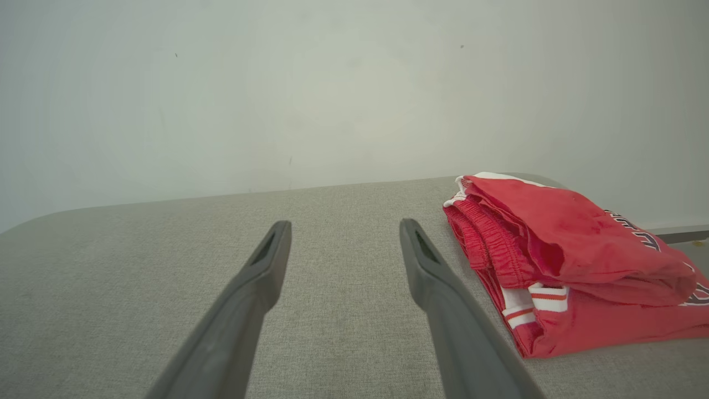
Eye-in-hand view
The estimated depth of the garment near [570, 260] from the camera is 17.9 cm.
From the point at [536, 191] to the garment near [570, 260] it is 11.1 cm.
Going straight from the point at [627, 81] to the point at [55, 225] covers 114.9 cm.
The point at [437, 126] has a depth from the camera of 60.9 cm.
The camera sees the point at [376, 105] at a depth of 58.7 cm.
